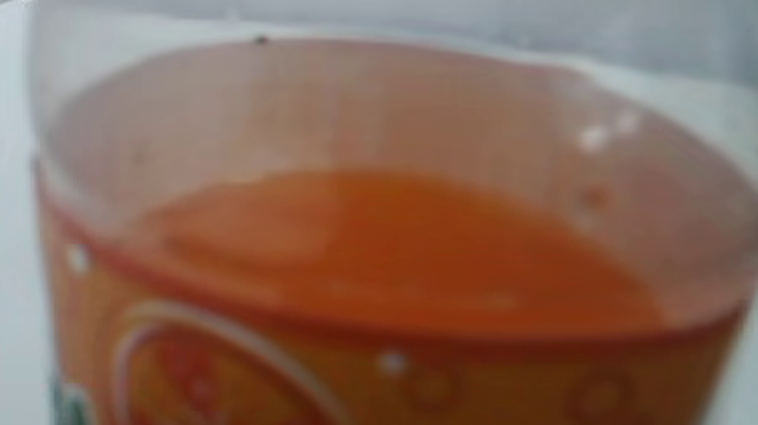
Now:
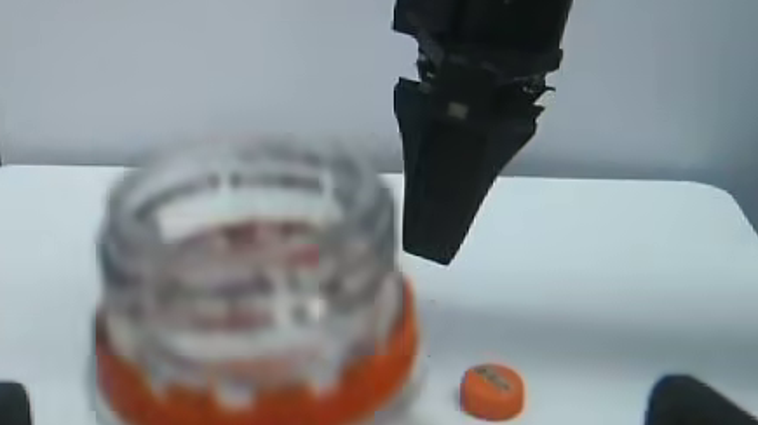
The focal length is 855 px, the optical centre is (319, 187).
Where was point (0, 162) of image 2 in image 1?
out of view
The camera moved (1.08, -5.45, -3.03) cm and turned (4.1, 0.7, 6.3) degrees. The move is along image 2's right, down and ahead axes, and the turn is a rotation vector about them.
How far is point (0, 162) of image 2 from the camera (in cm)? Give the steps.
In image 1: out of view, so can't triangulate
Estimated depth ≈ 72.3 cm
